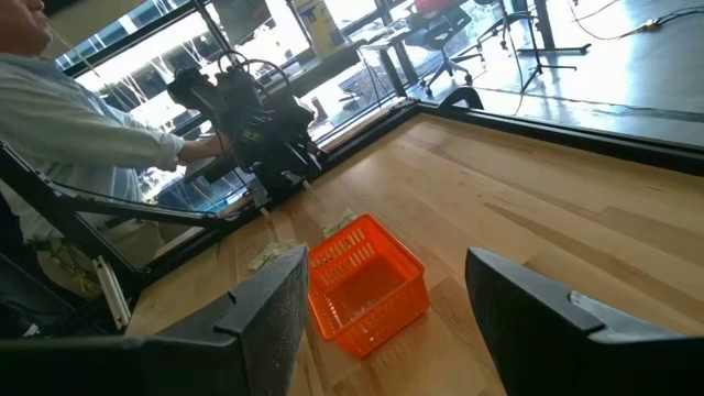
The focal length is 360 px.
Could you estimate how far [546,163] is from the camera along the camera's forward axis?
0.46 metres

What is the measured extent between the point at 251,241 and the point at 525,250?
0.50 m

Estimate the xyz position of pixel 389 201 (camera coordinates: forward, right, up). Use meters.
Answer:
(0.567, 0.053, -0.003)

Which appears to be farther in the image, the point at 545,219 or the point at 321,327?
the point at 545,219

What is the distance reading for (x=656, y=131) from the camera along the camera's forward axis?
1.62 m

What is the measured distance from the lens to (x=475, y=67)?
10.997ft

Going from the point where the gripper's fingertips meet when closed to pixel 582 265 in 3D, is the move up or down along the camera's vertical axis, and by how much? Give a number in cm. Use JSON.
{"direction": "down", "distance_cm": 4.1}

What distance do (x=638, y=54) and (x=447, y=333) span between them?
9.033ft

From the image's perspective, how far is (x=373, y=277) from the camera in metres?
0.44

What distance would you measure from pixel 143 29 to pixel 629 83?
128.97 inches

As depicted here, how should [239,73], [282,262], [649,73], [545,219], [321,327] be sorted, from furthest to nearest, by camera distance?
[649,73] → [239,73] → [545,219] → [321,327] → [282,262]

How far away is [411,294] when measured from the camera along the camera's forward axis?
13.15 inches

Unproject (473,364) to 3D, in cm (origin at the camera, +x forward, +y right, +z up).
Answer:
(29.4, 9.6, -13.6)

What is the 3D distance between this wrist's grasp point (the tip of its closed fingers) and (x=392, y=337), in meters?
0.27

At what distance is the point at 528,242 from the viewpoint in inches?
14.57

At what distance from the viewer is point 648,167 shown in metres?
0.37

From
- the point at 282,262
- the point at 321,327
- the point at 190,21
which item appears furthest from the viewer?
the point at 190,21

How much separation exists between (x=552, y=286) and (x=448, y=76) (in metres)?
3.65

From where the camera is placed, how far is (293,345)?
0.09 m

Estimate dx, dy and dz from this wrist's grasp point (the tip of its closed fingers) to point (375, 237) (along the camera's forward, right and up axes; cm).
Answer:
(34.0, 1.3, -2.8)

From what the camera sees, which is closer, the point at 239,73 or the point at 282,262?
the point at 282,262

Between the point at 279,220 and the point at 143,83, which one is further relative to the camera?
the point at 143,83

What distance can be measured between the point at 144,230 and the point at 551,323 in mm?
884

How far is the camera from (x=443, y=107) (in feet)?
2.41

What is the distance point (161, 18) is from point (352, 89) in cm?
151.8

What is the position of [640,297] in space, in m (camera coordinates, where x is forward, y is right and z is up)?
(0.274, 0.220, -0.076)

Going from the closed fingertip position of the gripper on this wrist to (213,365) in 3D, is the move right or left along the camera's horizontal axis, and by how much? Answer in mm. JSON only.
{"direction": "left", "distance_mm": 31}
